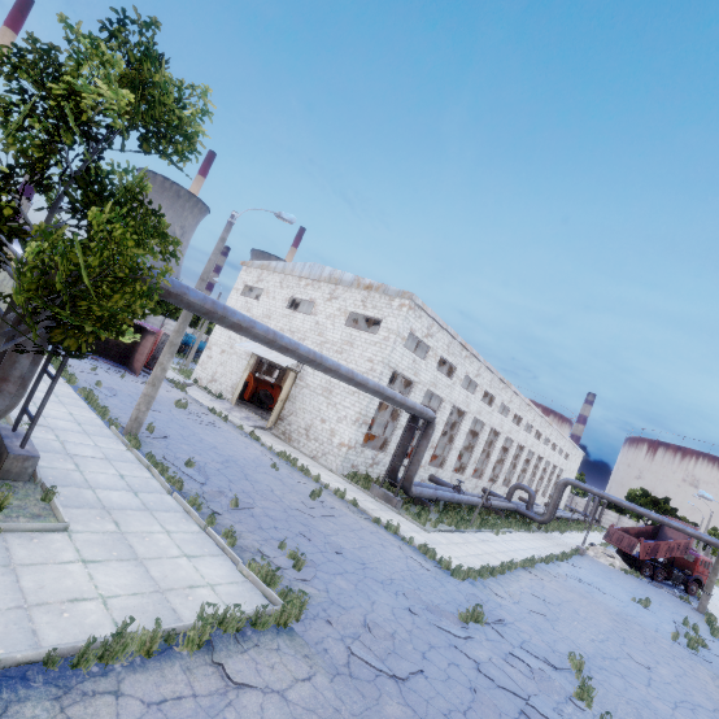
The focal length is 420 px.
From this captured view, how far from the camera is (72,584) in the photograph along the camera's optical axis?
6577 mm

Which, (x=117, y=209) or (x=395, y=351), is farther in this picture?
(x=395, y=351)

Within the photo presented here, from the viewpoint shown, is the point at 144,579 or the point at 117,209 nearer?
the point at 117,209

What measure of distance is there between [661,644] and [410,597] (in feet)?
46.1

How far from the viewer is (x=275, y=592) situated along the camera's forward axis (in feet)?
28.6

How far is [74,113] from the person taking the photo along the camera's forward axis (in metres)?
6.76

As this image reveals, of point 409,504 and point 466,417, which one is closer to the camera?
point 409,504

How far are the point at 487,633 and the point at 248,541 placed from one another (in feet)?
22.8

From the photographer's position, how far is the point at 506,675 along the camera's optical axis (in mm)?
9304

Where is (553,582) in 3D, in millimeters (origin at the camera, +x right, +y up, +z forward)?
(9563, -10989, 20047)

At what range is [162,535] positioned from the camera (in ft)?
30.1

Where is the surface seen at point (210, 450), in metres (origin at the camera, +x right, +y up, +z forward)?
(-6.17, -3.86, 17.35)

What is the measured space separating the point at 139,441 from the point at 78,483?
374 cm

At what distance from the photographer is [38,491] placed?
29.0ft

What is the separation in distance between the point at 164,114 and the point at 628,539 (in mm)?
43720

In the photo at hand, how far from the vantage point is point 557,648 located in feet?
39.9

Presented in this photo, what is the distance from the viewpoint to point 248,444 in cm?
2149

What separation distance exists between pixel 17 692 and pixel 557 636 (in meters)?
14.3

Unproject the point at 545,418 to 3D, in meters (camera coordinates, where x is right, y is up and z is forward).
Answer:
(22.58, -7.27, 49.68)

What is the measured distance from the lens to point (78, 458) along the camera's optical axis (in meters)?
11.2

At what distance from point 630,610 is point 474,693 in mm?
18433

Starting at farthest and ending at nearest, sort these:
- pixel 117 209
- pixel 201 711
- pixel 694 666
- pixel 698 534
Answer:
pixel 698 534 > pixel 694 666 > pixel 117 209 > pixel 201 711

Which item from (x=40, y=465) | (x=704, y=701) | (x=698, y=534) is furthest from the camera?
(x=698, y=534)
